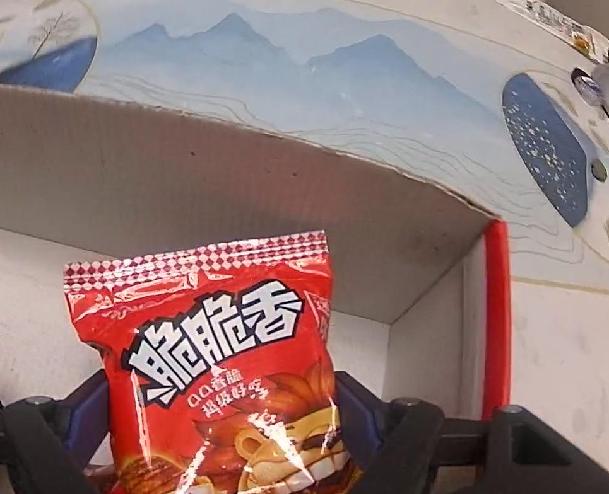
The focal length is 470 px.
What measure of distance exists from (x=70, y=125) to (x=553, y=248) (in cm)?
32.3

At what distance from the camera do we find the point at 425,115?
0.35m

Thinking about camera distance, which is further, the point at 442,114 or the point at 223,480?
the point at 442,114

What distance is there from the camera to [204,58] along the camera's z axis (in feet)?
1.08

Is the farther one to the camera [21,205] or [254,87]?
[254,87]

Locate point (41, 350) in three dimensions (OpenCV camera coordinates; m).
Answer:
(-0.127, 0.050, 0.200)

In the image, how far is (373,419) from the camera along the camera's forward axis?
0.10 meters

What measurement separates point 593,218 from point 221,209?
329mm

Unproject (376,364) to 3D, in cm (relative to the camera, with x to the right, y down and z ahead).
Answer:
(3.9, 6.0, 23.9)

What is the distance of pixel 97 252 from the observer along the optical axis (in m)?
0.23

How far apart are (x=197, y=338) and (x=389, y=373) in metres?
0.13

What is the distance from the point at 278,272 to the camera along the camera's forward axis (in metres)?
0.14

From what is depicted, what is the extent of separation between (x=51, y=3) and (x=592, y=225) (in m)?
0.50

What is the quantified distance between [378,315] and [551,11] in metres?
0.57

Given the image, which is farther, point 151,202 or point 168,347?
point 151,202

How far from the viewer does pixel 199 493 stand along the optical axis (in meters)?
0.11

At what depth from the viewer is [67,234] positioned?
21.9 cm

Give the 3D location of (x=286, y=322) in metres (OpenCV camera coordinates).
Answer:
(-0.005, 0.022, 0.136)

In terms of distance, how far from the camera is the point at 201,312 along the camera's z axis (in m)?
0.13

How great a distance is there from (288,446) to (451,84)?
0.36 meters

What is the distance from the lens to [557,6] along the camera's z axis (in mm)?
829

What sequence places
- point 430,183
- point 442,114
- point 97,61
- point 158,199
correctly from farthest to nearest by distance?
1. point 442,114
2. point 97,61
3. point 158,199
4. point 430,183

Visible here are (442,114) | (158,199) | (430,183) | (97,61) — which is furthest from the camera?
(442,114)
